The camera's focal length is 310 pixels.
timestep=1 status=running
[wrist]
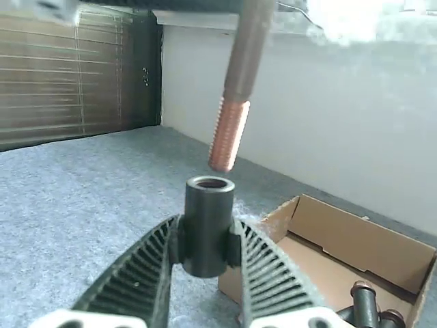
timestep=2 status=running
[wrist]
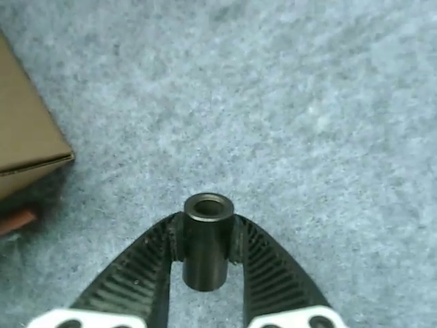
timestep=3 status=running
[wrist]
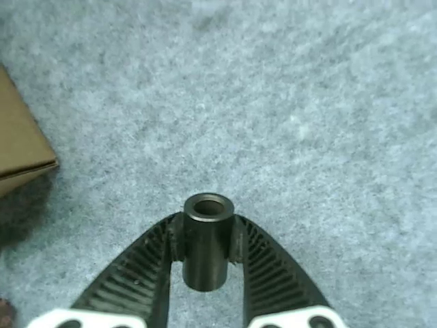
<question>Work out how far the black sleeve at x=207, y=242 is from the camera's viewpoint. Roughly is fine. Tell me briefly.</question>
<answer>Depth: 0.11 m.</answer>
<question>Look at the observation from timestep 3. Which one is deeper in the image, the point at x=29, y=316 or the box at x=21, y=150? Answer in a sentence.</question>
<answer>It's the point at x=29, y=316.</answer>
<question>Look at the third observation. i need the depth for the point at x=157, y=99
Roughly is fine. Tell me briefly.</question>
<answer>0.14 m from the camera.</answer>
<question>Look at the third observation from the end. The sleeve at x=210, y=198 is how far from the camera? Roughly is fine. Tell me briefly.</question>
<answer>About 0.11 m.</answer>
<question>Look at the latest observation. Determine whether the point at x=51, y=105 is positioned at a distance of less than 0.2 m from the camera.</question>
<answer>Yes.</answer>
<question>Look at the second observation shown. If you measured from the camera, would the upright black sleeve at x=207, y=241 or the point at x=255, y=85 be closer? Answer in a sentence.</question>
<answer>Pretty sure it's the upright black sleeve at x=207, y=241.</answer>
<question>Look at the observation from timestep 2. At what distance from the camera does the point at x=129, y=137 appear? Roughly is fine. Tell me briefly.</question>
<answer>Looks like 0.15 m.</answer>
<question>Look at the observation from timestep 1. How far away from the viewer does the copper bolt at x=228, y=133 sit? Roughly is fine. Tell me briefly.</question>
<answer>0.10 m or so.</answer>
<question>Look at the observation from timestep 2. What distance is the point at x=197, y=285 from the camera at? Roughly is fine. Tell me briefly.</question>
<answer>Close to 0.12 m.</answer>
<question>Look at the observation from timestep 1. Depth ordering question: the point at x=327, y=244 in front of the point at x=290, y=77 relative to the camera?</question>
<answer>Yes.</answer>
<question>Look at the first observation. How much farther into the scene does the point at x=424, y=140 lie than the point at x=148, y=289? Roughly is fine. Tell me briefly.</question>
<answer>0.32 m behind.</answer>
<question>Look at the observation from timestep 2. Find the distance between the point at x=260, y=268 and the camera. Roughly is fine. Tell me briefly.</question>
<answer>About 0.09 m from the camera.</answer>
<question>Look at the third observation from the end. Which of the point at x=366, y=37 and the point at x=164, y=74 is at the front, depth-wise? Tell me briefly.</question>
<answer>Going with the point at x=366, y=37.</answer>
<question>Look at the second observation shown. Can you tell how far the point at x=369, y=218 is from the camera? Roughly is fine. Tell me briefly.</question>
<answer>0.14 m.</answer>
